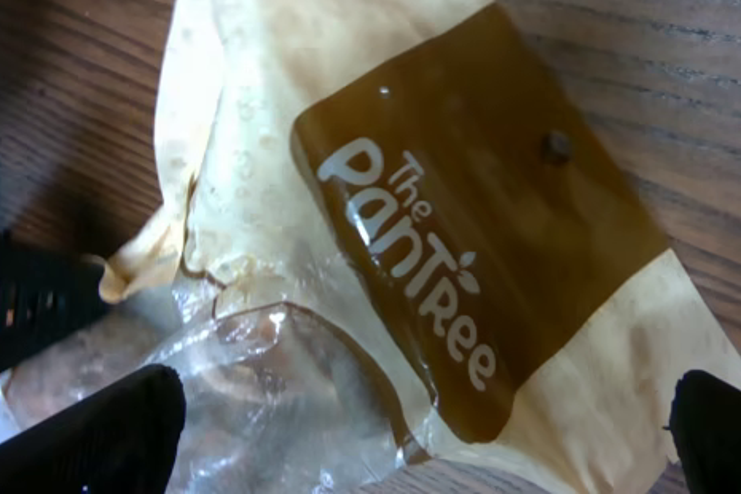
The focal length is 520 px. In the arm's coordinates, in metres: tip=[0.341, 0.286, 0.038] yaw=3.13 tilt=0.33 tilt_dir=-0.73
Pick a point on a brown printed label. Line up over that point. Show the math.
Brown printed label: pixel (496, 231)
Where the gripper would land: (435, 381)
Gap right in the image ≈ 0.008 m
Gap up in the image ≈ 0.024 m
Image right, in the arm's axes = (cos(yaw), sin(yaw)) = (cos(3.13), sin(3.13)) = (-1.000, 0.012)
Image up, in the arm's axes = (-sin(yaw), cos(yaw)) = (-0.012, -1.000)
Move = gap right × image right + gap up × image up = 0.008 × (-1.000, 0.012) + 0.024 × (-0.012, -1.000) = (-0.008, -0.024) m
Goal = tip + move = (0.341, 0.286) + (-0.008, -0.024) = (0.333, 0.262) m
Distance to move = √((-0.008)² + (-0.024)²) = 0.025 m
Lined up already (within 0.02 m)? 0.025 ≥ 0.02, so no
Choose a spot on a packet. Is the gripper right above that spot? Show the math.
Packet: pixel (405, 217)
Where the gripper would land: (435, 381)
Gap right in the image ≈ -0.007 m
Gap up in the image ≈ 0.031 m
Image right, in the arm's axes = (cos(yaw), sin(yaw)) = (cos(3.13), sin(3.13)) = (-1.000, 0.012)
Image up, in the arm's axes = (-sin(yaw), cos(yaw)) = (-0.012, -1.000)
Move = gap right × image right + gap up × image up = -0.007 × (-1.000, 0.012) + 0.031 × (-0.012, -1.000) = (0.007, -0.031) m
Goal = tip + move = (0.341, 0.286) + (0.007, -0.031) = (0.348, 0.255) m
Distance to move = √(0.007² + (-0.031)²) = 0.032 m
Lined up (within 0.02 m)? 0.032 ≥ 0.02, so no
